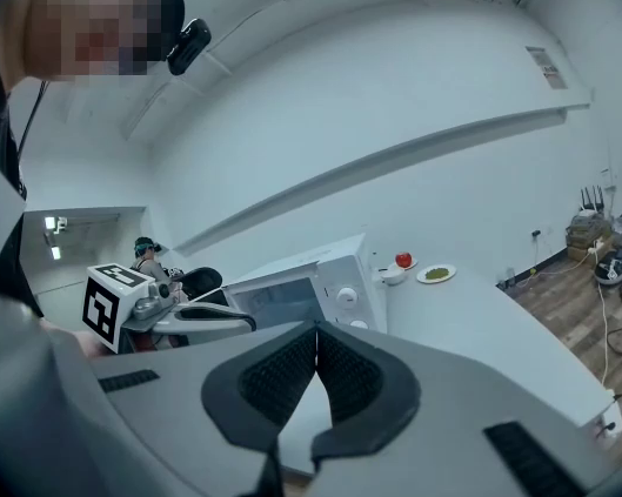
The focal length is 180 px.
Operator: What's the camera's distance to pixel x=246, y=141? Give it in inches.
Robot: 57.5 in.
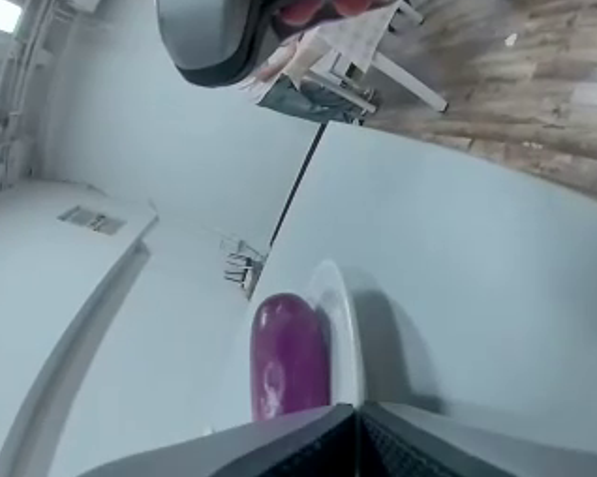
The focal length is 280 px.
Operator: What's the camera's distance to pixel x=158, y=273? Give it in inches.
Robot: 95.4 in.
